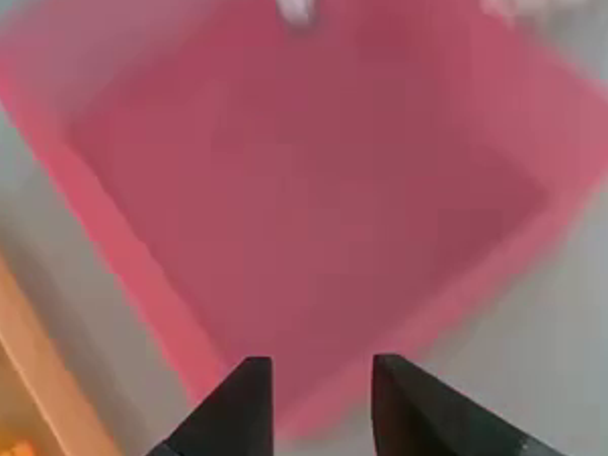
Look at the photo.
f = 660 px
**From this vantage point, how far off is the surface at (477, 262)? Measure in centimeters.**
29.4 cm.

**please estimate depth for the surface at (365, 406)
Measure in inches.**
10.9 in.

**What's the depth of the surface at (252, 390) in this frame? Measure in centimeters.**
8.8 cm.

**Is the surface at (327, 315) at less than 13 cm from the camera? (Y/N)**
N.

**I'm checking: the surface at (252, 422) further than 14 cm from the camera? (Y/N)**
N.

